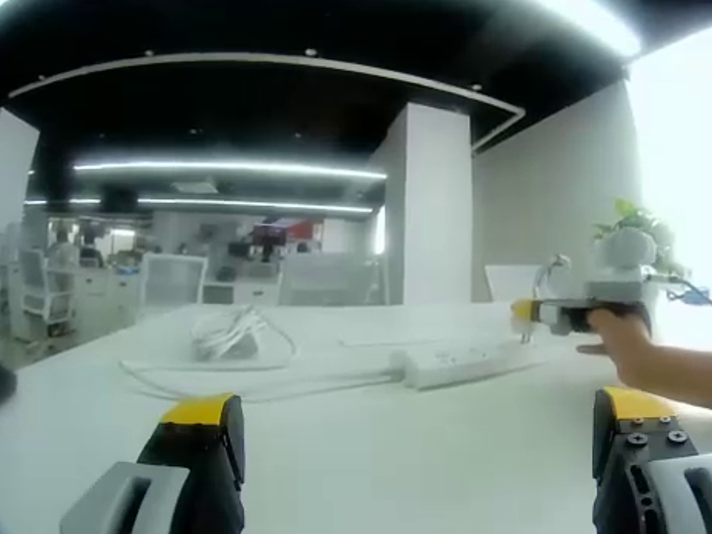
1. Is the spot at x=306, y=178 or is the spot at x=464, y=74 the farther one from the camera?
spot at x=306, y=178
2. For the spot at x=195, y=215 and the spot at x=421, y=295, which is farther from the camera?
spot at x=195, y=215
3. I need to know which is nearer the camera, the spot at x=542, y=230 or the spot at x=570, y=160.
spot at x=570, y=160
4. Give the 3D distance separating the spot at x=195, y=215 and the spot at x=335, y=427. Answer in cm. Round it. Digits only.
500
